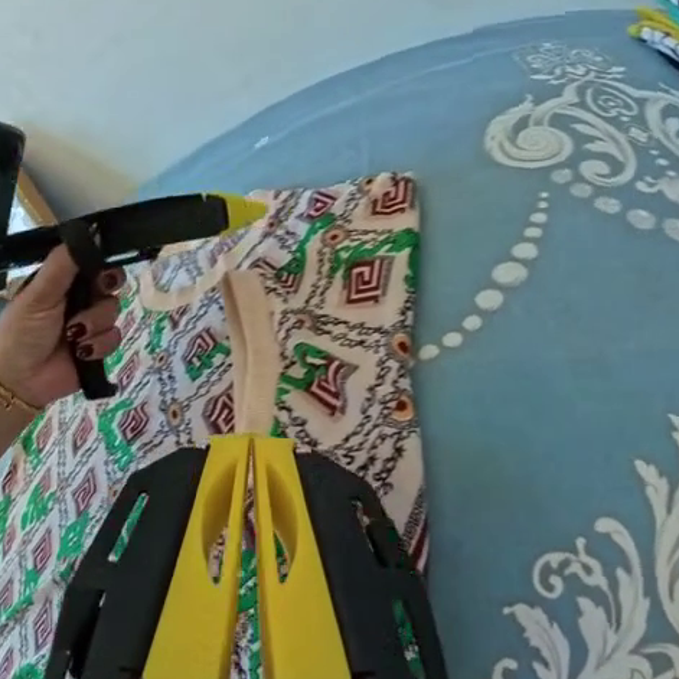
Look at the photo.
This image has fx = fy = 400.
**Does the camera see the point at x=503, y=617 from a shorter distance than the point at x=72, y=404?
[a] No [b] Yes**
b

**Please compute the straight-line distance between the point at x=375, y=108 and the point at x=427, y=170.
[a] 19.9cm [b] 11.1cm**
a

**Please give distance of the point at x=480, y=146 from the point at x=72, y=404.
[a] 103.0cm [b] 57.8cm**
b

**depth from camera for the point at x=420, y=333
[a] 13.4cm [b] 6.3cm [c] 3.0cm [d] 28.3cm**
d

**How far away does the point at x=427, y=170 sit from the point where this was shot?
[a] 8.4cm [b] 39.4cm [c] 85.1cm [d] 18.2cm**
b

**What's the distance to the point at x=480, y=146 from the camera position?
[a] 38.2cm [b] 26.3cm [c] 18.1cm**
a

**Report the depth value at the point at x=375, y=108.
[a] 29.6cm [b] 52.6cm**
b

